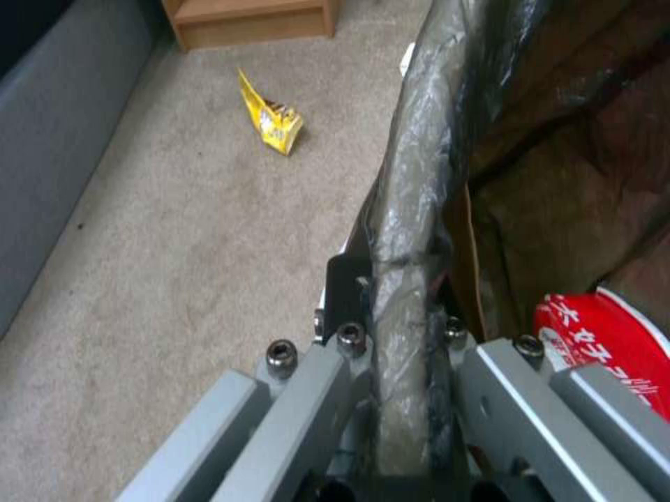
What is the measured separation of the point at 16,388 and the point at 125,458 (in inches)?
8.83

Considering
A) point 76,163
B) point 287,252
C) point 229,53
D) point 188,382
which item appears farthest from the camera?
point 229,53

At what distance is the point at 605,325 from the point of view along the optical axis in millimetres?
236

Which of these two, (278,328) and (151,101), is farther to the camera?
(151,101)

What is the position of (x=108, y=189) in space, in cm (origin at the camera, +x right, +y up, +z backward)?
(-45.2, 10.3, -68.9)

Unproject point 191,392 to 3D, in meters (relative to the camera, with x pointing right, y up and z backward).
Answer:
(-0.194, -0.136, -0.469)

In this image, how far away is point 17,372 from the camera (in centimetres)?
52.8

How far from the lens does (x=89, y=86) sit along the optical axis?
69.5 centimetres

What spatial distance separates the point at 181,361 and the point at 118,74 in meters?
0.58

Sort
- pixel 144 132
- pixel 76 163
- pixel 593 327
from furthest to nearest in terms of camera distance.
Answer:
pixel 144 132, pixel 76 163, pixel 593 327

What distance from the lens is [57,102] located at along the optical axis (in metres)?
0.62

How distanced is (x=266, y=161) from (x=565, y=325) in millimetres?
529

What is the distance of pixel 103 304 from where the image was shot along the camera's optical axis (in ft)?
1.84

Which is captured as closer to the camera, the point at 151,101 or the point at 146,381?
the point at 146,381

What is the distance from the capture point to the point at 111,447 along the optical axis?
453 millimetres

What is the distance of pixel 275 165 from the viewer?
0.64m

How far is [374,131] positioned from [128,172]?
50.0 centimetres

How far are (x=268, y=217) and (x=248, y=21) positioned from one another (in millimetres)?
450

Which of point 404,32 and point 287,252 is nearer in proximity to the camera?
point 287,252

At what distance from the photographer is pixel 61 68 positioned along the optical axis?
0.63 metres

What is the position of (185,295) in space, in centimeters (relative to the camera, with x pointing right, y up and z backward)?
(-23.3, -4.4, -54.2)

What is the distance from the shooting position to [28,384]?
0.52m

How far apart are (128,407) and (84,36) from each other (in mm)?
568
